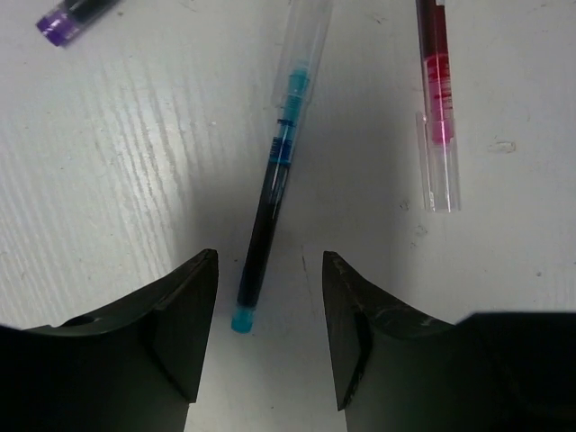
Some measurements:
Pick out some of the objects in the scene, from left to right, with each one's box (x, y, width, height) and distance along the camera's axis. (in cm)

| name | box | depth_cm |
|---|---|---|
| blue pen | [231, 0, 103, 333] | 13.9 |
| pink pen | [416, 0, 44, 212] | 15.5 |

